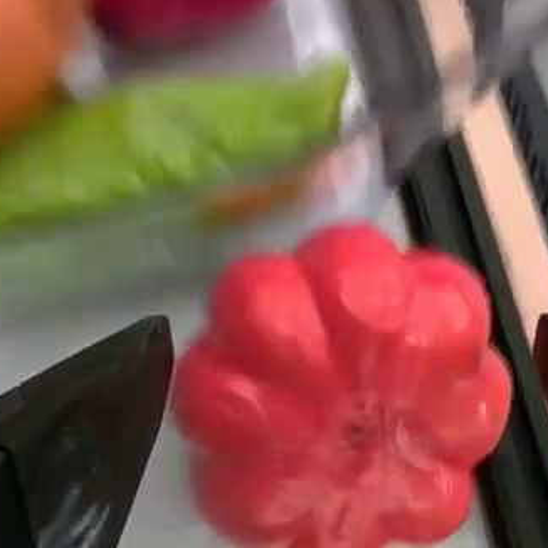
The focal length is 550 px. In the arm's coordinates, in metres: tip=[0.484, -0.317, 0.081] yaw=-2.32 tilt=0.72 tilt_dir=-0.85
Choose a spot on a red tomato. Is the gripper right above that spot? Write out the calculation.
Red tomato: at (345, 384)
Spot straight below the gripper: (355, 342)
Offset right in the image ≈ -0.002 m
Offset up in the image ≈ -0.009 m
Image right, in the arm's axes = (cos(yaw), sin(yaw)) = (cos(-2.32), sin(-2.32)) = (-0.681, -0.732)
Image up, in the arm's axes = (-sin(yaw), cos(yaw)) = (0.732, -0.681)
Move = offset right · image right + offset up · image up = -0.002 · (-0.681, -0.732) + (-0.009) · (0.732, -0.681) = (-0.005, 0.008) m
Target = tip + move = (0.484, -0.317) + (-0.005, 0.008) = (0.479, -0.309) m
Distance to move = √((-0.005)² + 0.008²) = 0.009 m
Lined up (within 0.02 m)? 0.009 < 0.02, so yes
